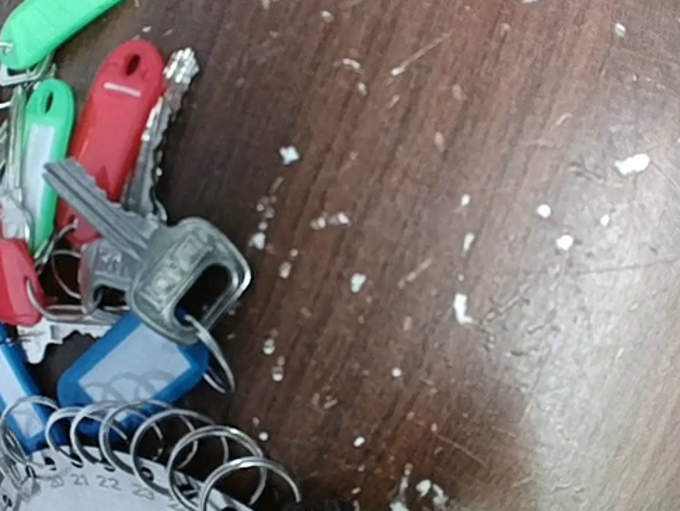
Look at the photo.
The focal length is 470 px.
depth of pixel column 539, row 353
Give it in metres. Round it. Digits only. 0.09
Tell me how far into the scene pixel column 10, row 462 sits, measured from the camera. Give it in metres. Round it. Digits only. 0.11
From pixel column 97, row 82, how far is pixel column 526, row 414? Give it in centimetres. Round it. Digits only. 12
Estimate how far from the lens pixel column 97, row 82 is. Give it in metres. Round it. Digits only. 0.10
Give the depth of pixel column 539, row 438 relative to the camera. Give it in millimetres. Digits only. 88
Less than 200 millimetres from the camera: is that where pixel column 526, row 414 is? yes
